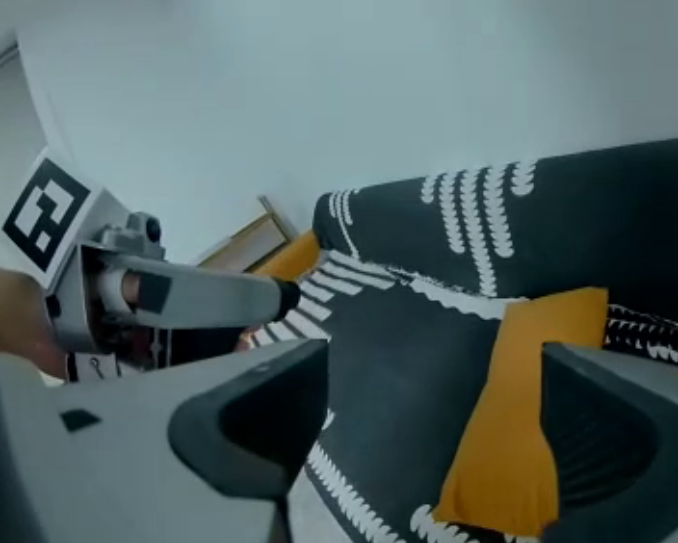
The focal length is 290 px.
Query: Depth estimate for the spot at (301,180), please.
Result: Roughly 1.34 metres
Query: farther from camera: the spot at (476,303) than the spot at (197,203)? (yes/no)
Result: No
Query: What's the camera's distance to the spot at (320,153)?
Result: Roughly 1.05 metres
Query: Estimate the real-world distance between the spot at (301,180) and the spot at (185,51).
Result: Roughly 1.21 metres
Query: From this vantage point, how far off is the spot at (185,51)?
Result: Roughly 1.48 metres
